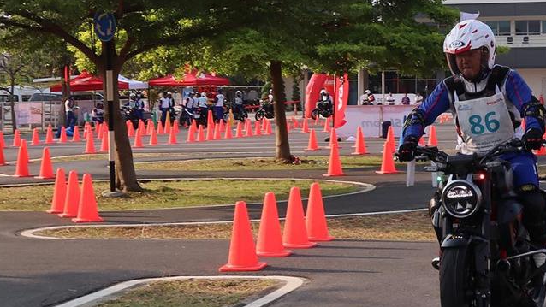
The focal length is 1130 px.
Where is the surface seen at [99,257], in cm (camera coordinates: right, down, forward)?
(-178, 107, 1162)

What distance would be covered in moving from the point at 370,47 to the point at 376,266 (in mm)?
13698

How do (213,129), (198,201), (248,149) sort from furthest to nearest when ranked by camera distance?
(213,129) → (248,149) → (198,201)

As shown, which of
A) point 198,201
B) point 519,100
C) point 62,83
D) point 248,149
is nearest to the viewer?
point 519,100

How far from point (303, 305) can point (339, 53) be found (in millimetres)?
16513

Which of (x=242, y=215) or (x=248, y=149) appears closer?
(x=242, y=215)

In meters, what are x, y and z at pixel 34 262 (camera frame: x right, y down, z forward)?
(-2.41, 1.10, 11.39)

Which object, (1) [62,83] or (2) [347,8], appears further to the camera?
(1) [62,83]

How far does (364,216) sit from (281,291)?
6.02 metres

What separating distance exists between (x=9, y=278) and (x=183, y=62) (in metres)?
15.1

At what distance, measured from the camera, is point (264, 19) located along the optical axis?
1812cm

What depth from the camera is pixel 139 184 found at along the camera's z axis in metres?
20.7

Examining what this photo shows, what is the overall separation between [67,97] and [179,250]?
134 ft

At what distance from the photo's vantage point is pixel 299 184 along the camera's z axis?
20765 millimetres

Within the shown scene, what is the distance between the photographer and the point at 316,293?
9133 millimetres

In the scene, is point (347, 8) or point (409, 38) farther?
point (409, 38)

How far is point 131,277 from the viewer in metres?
10.3

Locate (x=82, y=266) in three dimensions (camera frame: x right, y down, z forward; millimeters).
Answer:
(-1859, 1103, 11027)

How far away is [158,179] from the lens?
886 inches

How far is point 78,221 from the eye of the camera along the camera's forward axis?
49.9ft

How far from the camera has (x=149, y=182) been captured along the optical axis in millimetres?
21198

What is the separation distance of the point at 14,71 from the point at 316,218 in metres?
45.1

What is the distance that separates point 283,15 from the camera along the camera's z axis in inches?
714
